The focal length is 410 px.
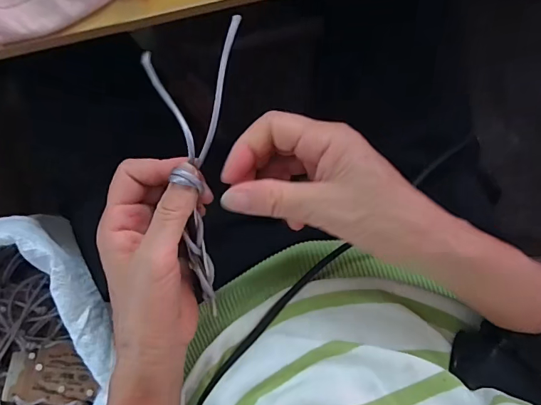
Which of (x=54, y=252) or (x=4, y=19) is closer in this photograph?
(x=4, y=19)

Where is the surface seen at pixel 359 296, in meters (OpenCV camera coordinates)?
(0.061, 0.064, 0.281)

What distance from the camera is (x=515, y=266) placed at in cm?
24.2

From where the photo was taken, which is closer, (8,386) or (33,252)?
(33,252)

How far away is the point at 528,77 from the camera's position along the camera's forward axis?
0.756m

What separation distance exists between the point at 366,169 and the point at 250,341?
15.0 centimetres

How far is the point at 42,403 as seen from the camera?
461 millimetres

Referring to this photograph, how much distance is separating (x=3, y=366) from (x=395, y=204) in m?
0.481

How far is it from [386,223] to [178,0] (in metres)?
0.217

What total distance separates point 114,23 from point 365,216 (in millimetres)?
226

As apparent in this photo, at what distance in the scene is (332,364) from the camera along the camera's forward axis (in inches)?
10.13

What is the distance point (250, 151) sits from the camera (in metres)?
0.246

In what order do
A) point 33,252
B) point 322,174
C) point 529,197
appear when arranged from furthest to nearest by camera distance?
point 529,197 > point 33,252 > point 322,174

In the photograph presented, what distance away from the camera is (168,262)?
24.3cm

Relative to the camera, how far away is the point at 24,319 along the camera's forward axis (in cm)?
46.5

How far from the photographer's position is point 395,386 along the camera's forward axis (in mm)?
249

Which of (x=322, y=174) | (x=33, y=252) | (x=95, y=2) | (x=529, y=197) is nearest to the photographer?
(x=322, y=174)

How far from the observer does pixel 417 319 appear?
273 millimetres

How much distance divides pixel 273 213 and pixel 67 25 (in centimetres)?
20.6

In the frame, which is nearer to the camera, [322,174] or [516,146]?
[322,174]

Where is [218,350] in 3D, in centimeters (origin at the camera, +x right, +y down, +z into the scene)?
(-3.6, 10.5, 29.2)

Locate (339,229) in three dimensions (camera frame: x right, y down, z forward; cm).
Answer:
(3.9, 1.5, 23.1)

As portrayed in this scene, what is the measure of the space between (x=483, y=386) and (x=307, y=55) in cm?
49.7
